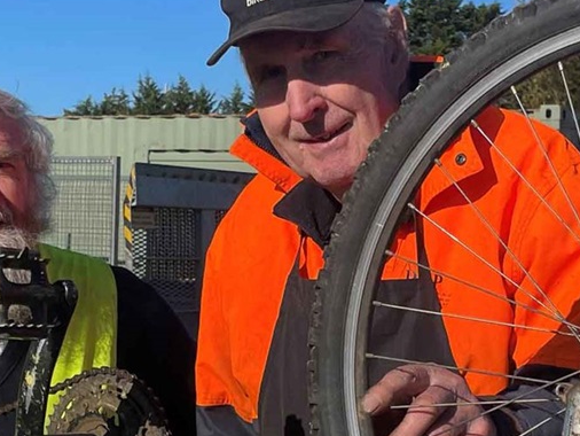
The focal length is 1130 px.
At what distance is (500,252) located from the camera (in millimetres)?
1859

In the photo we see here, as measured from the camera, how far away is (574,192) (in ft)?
6.14

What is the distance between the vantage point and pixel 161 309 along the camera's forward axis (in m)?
2.72

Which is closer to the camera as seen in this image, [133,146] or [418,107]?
[418,107]

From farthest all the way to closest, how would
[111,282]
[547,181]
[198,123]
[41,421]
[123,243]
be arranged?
[198,123]
[123,243]
[111,282]
[547,181]
[41,421]

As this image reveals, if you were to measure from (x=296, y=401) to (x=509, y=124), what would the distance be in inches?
23.7

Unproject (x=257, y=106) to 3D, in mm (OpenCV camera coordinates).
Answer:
(-60, -209, 2155)

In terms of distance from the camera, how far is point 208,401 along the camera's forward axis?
217 centimetres

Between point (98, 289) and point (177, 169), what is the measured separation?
580 cm

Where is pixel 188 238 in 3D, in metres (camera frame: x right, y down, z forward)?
(-0.75, 0.15, 8.52)

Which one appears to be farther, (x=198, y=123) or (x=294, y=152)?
(x=198, y=123)

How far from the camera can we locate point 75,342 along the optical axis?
252 cm

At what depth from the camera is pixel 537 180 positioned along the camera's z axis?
187 cm

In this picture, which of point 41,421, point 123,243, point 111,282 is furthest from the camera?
point 123,243

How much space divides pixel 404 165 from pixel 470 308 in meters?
0.33

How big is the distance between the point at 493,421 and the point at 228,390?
0.64m

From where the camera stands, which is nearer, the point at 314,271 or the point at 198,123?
the point at 314,271

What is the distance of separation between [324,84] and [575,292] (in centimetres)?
60

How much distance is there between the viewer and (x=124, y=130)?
614 inches

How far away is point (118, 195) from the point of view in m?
8.75

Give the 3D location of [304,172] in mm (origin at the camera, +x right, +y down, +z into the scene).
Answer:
(27, -83, 2105)

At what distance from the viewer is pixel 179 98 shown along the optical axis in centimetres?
5245

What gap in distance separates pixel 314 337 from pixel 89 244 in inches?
301
